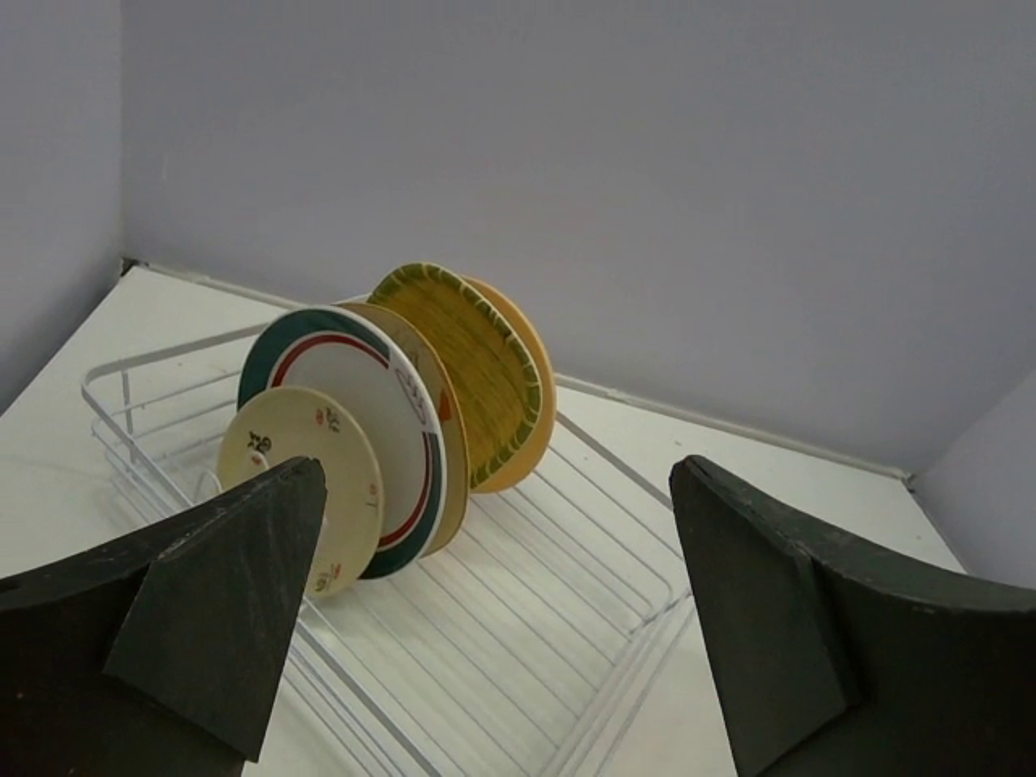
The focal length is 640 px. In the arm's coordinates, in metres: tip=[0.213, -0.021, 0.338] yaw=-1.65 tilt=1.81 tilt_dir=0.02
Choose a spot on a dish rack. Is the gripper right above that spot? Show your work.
Dish rack: pixel (509, 654)
Going straight down, the gripper lands: below the picture
Gap right in the picture ≈ 0.122 m
Gap up in the picture ≈ 0.169 m
Picture right, in the arm's axes = (cos(yaw), sin(yaw)) = (cos(-1.65), sin(-1.65)) = (-0.079, -0.997)
Picture up, in the arm's axes = (-sin(yaw), cos(yaw)) = (0.997, -0.079)
Move = gap right × picture right + gap up × picture up = 0.122 × (-0.079, -0.997) + 0.169 × (0.997, -0.079) = (0.159, -0.135) m
Goal = tip + move = (0.213, -0.021) + (0.159, -0.135) = (0.372, -0.156) m
Distance to move = √(0.159² + (-0.135)²) = 0.209 m
Lined up (within 0.02 m)? 0.209 ≥ 0.02, so no
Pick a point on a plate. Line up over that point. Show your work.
Plate: pixel (326, 348)
Going straight down, the gripper lands: below the picture
Gap right in the picture ≈ -0.074 m
Gap up in the picture ≈ 0.261 m
Picture right, in the arm's axes = (cos(yaw), sin(yaw)) = (cos(-1.65), sin(-1.65)) = (-0.079, -0.997)
Picture up, in the arm's axes = (-sin(yaw), cos(yaw)) = (0.997, -0.079)
Move = gap right × picture right + gap up × picture up = -0.074 × (-0.079, -0.997) + 0.261 × (0.997, -0.079) = (0.266, 0.053) m
Goal = tip + move = (0.213, -0.021) + (0.266, 0.053) = (0.479, 0.032) m
Distance to move = √(0.266² + 0.053²) = 0.271 m
Lined up already (within 0.02 m)? 0.271 ≥ 0.02, so no
